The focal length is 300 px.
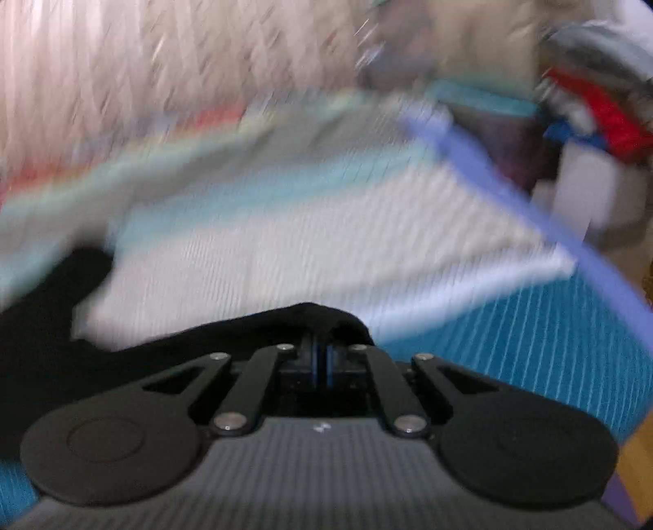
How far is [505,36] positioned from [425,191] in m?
0.374

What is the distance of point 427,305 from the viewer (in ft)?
0.870

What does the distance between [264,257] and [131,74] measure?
1.217 m

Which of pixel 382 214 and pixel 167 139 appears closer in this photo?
pixel 382 214

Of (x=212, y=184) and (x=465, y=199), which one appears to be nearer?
(x=465, y=199)

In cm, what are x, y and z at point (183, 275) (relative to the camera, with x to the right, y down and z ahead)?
(-18.3, 2.5, 37.5)

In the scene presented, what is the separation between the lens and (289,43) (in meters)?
1.017

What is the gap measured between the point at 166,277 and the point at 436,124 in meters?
0.563

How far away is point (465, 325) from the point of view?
0.237 meters

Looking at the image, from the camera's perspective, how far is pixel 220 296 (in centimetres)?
32.8

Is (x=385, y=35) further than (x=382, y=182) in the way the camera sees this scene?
Yes

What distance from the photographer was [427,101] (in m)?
0.608

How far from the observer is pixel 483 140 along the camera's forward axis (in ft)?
1.577

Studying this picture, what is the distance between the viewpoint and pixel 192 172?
587mm

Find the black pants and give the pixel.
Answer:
[310,316]

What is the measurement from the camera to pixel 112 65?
0.878 metres

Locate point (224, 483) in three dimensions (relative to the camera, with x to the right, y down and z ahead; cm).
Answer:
(-1.5, 3.7, 3.7)

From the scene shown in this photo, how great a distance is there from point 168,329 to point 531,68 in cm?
66.9
